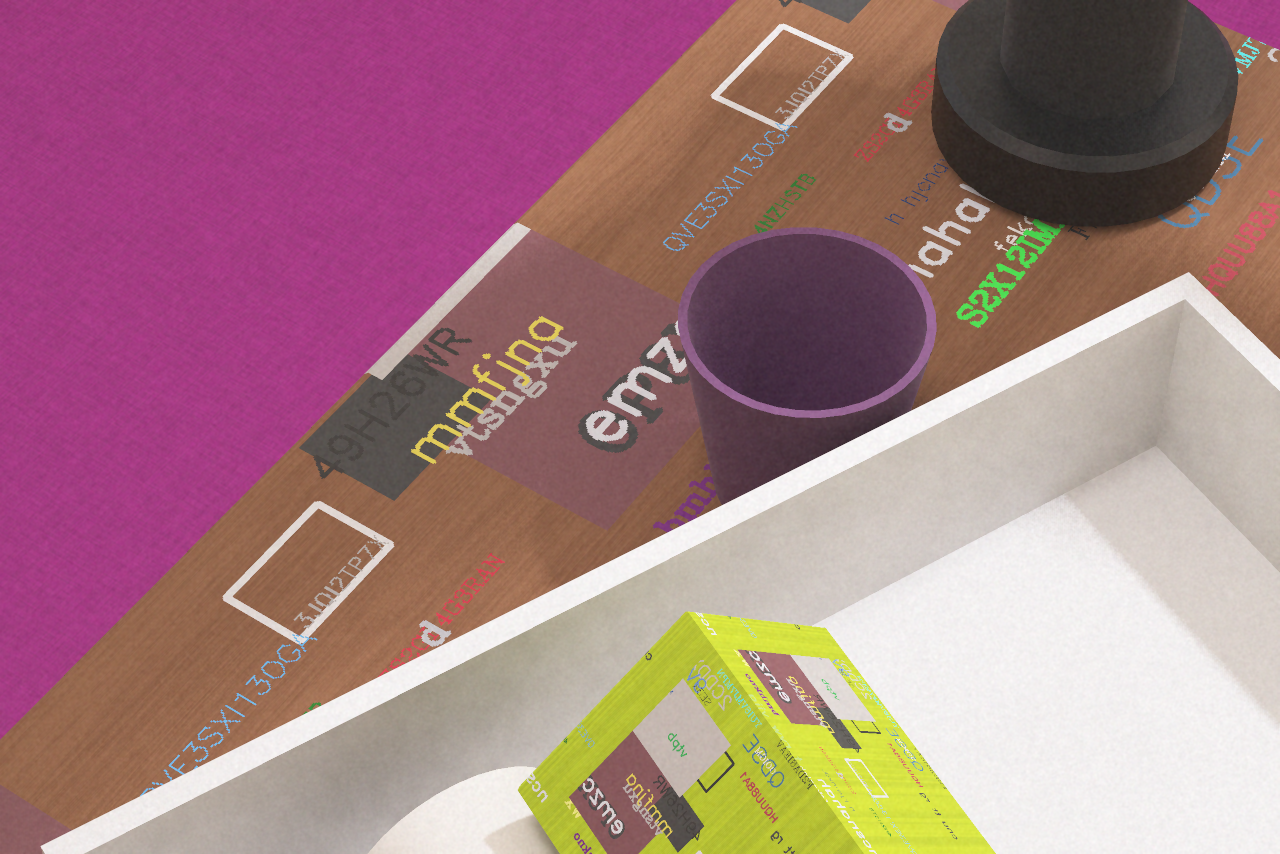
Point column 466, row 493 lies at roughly 985 millimeters from the camera.
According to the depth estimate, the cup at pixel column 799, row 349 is 985 millimeters from the camera.
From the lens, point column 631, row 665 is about 900 millimeters away.
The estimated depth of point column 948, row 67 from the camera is 1067 millimeters.
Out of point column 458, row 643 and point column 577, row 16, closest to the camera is point column 458, row 643.
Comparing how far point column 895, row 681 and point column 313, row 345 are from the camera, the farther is point column 313, row 345.
